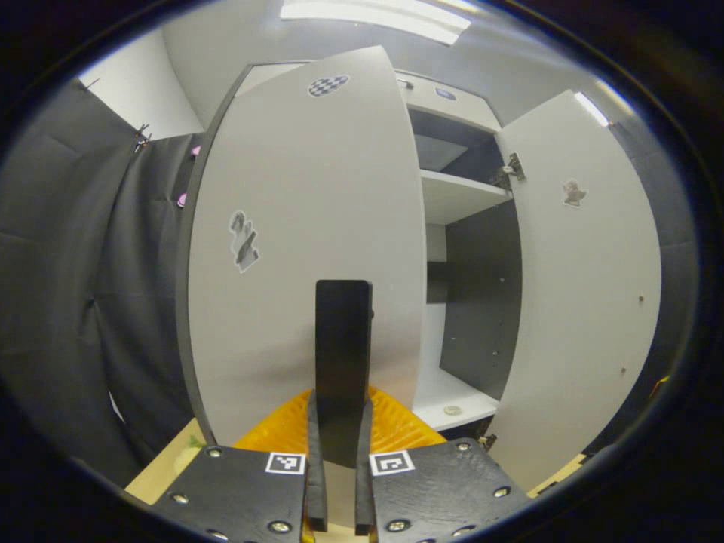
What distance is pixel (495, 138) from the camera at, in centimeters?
about 20.0 centimeters
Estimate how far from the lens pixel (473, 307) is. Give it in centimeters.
about 29.6 centimeters
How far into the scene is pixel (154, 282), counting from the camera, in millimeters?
about 307 millimeters
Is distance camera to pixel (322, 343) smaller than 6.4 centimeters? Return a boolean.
false
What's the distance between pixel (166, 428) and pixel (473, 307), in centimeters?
about 65.4 centimeters
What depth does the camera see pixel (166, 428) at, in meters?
about 0.277 meters
